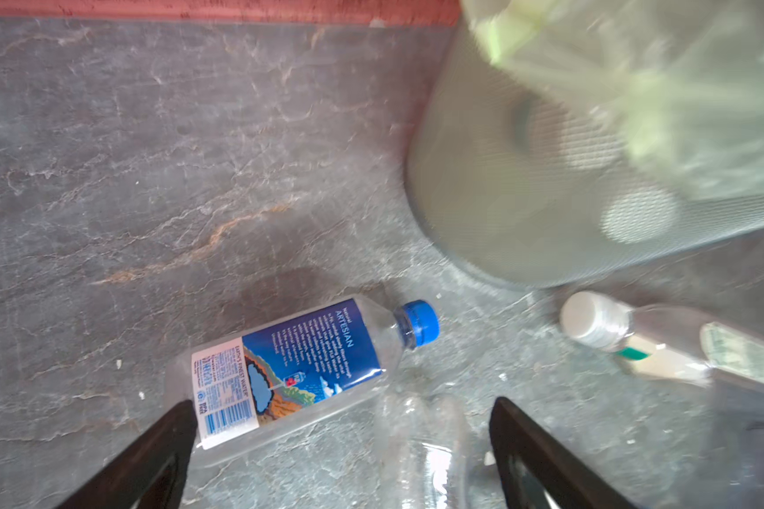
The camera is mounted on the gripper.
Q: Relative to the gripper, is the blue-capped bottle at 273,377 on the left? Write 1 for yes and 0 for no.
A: 1
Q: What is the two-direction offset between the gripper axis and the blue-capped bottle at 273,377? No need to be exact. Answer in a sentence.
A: The alignment correction needed for the blue-capped bottle at 273,377 in the gripper's own frame is 4 centimetres left and 5 centimetres down.
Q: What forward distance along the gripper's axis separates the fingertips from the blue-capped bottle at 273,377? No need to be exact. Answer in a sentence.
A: In the gripper's forward direction, the gap from the tips to the blue-capped bottle at 273,377 measures 6 centimetres.
